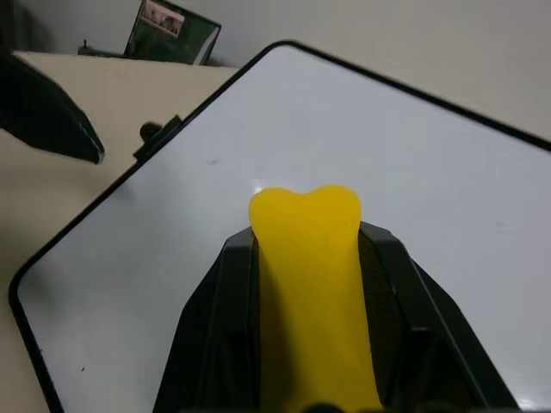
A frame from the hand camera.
Who's closer to the camera, the spot at pixel <312, 63> or the spot at pixel <339, 206>?
Answer:
the spot at pixel <339, 206>
How far off is the spot at pixel <67, 391> from the spot at pixel <339, 206>, in metres?
Answer:
0.133m
How far does the spot at pixel <284, 201> lie from the point of view of this shot, in metres?
Answer:
0.099m
I need to know if the spot at pixel <289, 281> is closer than 0.036m to the camera. Yes or no?
Answer:
no
